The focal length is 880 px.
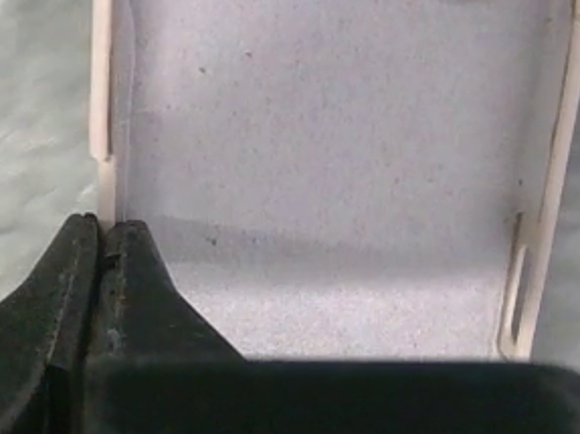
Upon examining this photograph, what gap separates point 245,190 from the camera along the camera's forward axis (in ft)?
0.508

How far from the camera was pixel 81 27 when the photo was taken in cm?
16.7

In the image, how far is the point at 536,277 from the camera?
6.79 inches

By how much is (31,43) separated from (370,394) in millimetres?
149

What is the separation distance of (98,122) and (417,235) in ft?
0.201

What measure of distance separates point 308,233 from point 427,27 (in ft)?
0.135

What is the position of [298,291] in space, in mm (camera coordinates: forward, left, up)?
(165, -1, -13)

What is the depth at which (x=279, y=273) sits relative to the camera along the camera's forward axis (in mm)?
163

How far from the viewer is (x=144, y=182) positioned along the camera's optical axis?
0.151 m

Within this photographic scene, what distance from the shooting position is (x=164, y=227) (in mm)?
155

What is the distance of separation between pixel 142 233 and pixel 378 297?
5.4 centimetres

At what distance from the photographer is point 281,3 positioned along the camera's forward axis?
0.143 meters

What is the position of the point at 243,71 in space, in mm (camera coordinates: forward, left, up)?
(146, 8, 24)

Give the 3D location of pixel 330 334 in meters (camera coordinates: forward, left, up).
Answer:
(0.170, -0.007, -0.021)

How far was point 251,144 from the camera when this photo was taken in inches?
5.98

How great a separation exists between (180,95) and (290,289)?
42 millimetres

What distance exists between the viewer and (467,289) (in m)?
0.171

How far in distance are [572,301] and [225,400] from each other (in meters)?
0.174
